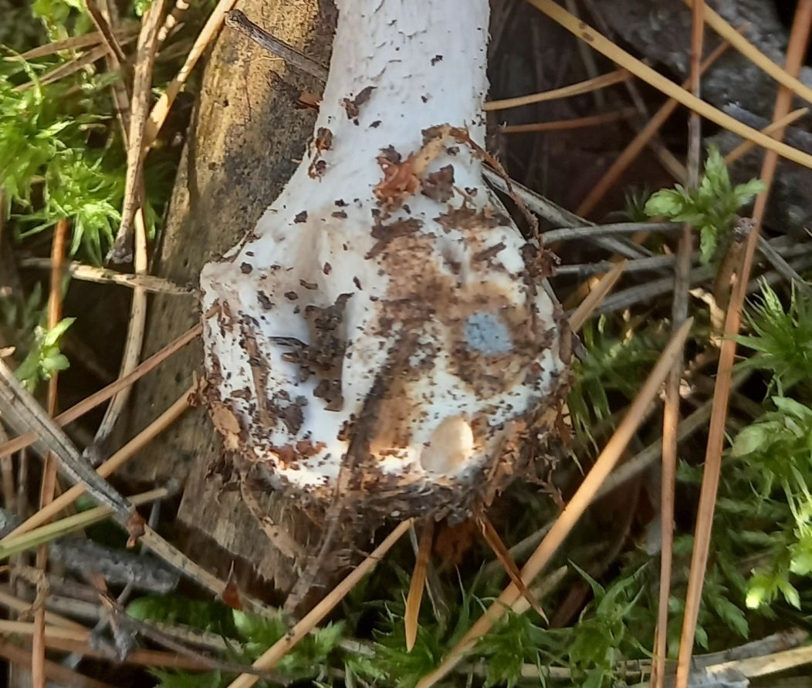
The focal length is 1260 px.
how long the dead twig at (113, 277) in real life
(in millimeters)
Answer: 18 mm
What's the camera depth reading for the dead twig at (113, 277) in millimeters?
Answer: 126 mm
